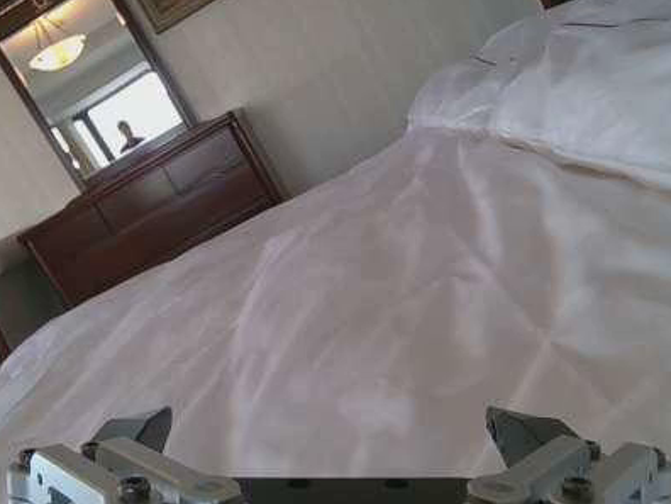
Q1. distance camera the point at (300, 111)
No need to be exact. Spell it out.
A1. Three hundred forty centimetres.

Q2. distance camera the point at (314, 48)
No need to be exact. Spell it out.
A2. Three hundred thirty-three centimetres.

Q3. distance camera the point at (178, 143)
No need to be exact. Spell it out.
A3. Two hundred ninety-five centimetres.

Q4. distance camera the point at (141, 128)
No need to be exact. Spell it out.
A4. Three hundred thirty-five centimetres.

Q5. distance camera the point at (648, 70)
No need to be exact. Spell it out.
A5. Fifty-five centimetres.

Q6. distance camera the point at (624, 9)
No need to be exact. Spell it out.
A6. Eighty-three centimetres.

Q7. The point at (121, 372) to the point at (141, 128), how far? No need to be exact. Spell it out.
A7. Two hundred seventy-four centimetres.

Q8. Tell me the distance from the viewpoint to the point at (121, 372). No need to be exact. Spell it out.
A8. Eighty-two centimetres.

